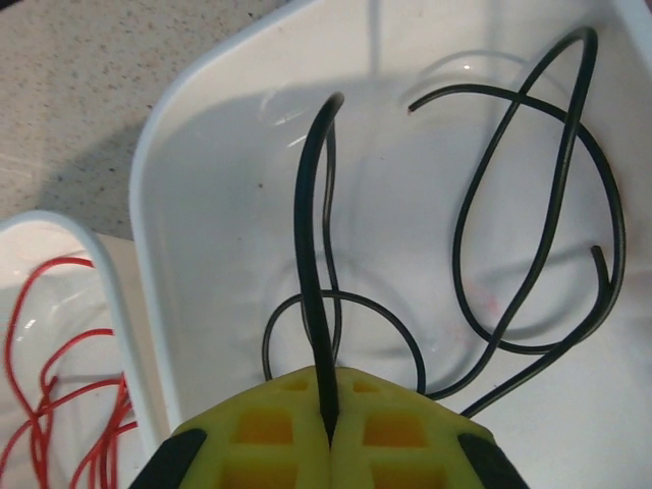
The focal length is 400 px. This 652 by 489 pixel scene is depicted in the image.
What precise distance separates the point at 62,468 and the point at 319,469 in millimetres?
247

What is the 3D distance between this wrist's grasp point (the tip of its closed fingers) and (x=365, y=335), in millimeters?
82

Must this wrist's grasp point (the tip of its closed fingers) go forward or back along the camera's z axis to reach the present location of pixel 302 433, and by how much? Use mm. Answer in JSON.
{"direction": "back", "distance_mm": 29}

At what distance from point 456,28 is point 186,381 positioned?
0.511 ft

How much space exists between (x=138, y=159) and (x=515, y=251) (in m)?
0.147

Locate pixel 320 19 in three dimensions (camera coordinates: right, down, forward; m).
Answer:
(-0.002, -0.075, 0.131)

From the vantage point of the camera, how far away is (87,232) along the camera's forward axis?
15.1 cm

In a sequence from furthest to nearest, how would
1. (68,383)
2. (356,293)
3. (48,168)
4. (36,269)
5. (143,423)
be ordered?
(48,168) → (68,383) → (36,269) → (356,293) → (143,423)

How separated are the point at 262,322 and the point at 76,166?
0.549 feet

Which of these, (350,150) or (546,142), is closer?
(546,142)

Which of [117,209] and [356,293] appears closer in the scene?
[356,293]

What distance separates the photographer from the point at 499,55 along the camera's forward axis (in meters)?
0.145

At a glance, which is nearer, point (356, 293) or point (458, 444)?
point (458, 444)

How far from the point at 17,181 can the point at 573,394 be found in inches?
13.37

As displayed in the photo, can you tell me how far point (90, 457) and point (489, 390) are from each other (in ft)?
0.685

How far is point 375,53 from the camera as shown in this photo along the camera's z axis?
0.151 meters

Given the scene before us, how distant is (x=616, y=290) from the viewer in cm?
13.6

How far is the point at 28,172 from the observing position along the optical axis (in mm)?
265

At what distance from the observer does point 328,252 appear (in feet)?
0.591

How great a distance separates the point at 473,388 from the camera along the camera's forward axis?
0.513 feet

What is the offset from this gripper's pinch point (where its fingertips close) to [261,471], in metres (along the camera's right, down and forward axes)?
(-0.011, 0.000, -0.034)

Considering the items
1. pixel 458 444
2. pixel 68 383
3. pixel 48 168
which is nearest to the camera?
pixel 458 444

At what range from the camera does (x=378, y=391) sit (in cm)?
7.7

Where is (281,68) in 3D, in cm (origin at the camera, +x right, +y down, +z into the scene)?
(-1.7, -6.5, 14.7)

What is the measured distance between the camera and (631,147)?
110mm

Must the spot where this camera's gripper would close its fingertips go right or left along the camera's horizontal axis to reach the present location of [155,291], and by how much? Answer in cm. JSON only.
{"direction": "left", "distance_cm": 6.0}

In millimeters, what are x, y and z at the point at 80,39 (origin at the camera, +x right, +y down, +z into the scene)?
(-161, -134, 257)
